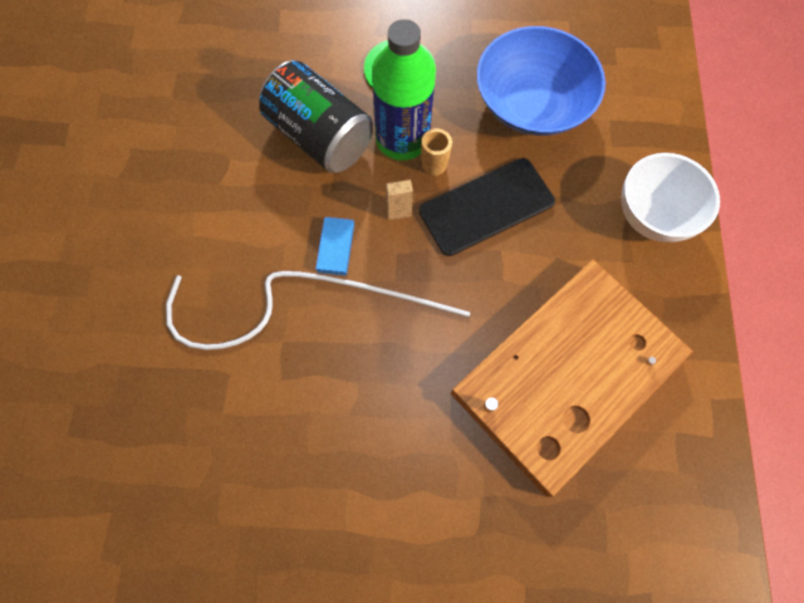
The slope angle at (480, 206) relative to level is 0 deg.
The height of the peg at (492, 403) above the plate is 0.020 metres.
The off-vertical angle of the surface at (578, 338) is 90 deg.
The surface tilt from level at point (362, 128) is 90 deg.
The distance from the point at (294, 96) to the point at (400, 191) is 0.151 metres.
